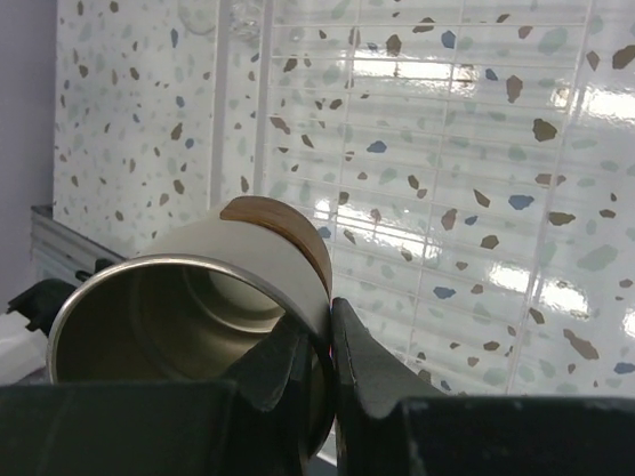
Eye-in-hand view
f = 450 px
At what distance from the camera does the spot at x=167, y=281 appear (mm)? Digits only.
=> 181
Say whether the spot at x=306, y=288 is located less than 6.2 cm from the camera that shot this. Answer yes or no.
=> no
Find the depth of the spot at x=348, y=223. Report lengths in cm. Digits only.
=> 44.6
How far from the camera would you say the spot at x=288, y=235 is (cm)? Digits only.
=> 16.4
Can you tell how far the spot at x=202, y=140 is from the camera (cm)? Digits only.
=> 53.8
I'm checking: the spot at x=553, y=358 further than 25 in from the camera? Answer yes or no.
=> no
